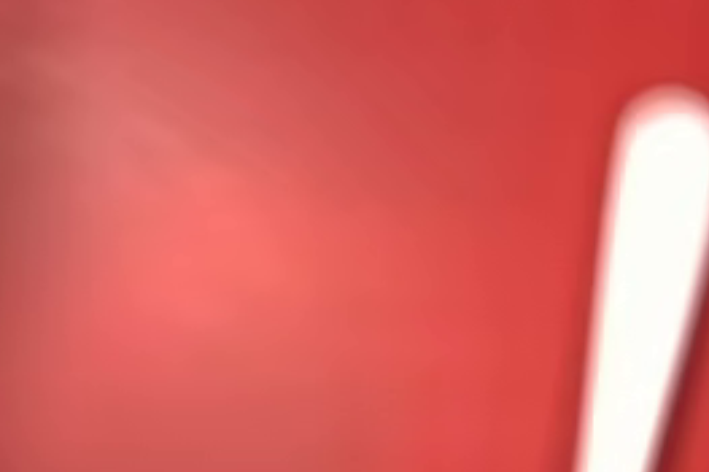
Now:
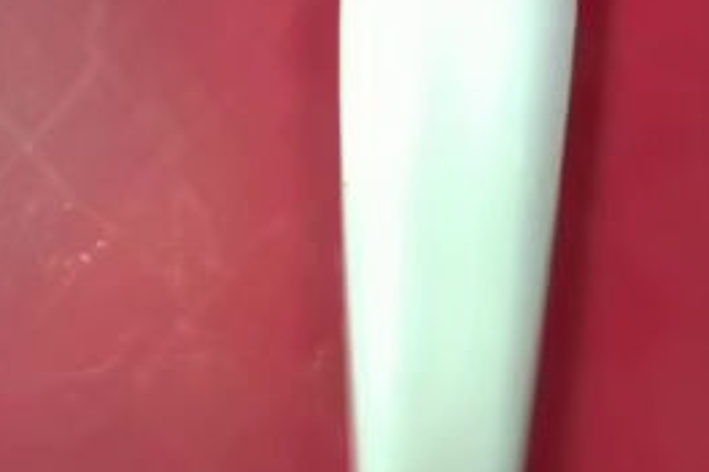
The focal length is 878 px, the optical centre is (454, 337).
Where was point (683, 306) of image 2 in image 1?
out of view
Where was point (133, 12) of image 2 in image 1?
[527, 177]
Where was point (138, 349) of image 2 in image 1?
[516, 332]
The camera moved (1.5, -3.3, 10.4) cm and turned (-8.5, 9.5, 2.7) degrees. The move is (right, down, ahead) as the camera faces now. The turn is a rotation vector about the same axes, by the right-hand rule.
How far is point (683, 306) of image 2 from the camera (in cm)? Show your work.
Same point in image 1: out of view, so can't triangulate
Depth ≈ 9.2 cm
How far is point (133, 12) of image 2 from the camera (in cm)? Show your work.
Same point in image 1: (527, 177)
Lens distortion: small
Corrected for the turn = (527, 177) rotated by (8.5, -9.5, -2.7) degrees = (370, 37)
Shift in x = 370 - 133 = 237 px
Pixels from centre = 370 - 454 = -84 px
Depth = (focal length × move right - pixels from centre × move ahead) / shift = (878 × 1.5 - (-84) × 10.4) / 237 = (1317 - (-873.6)) / 237 = 2190.6 / 237 = 9.2 cm
